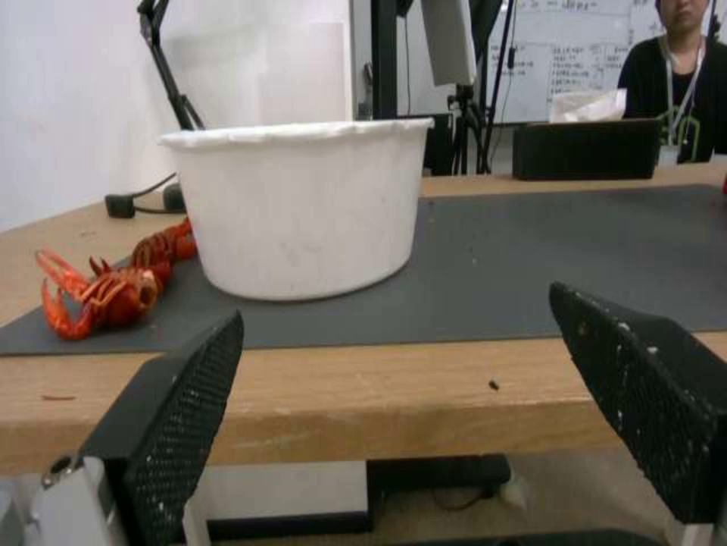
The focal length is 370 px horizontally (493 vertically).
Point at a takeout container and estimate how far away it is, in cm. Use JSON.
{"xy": [301, 211], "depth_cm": 23.8}
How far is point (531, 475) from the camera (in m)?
1.21
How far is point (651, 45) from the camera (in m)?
1.69
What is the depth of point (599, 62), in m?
2.39
